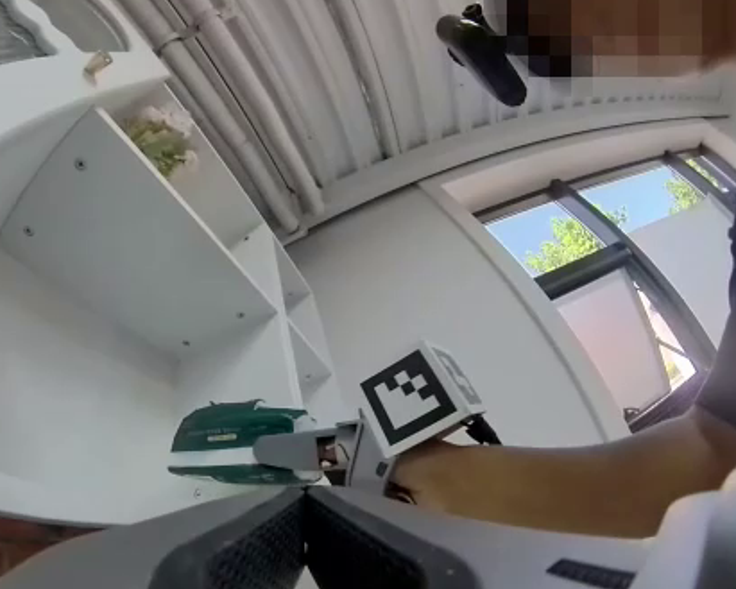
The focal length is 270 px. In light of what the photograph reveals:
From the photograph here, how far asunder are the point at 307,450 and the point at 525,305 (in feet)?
3.793

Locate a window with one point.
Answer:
(606,246)

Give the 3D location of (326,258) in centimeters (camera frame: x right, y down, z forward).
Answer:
(-23.1, -21.0, 155.8)

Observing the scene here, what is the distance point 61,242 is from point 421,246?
1.401m

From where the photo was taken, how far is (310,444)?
19.4cm

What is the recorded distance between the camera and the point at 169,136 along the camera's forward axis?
36.3 cm

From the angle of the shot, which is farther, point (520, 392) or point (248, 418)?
point (520, 392)

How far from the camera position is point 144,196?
24.7 cm

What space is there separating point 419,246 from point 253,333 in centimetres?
114.3

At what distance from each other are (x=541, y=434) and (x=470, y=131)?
6.285 feet

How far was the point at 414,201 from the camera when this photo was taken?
5.568 feet

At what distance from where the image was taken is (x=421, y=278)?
4.296 ft

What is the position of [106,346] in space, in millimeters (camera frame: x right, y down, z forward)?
(-409, 67, 297)

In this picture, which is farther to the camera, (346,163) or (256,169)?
(346,163)

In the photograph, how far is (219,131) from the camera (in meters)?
0.985

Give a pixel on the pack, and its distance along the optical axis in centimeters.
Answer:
[239,439], 22.6 centimeters

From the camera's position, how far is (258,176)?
46.23 inches

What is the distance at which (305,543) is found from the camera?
7.9 centimetres

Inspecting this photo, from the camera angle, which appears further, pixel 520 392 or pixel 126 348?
pixel 520 392
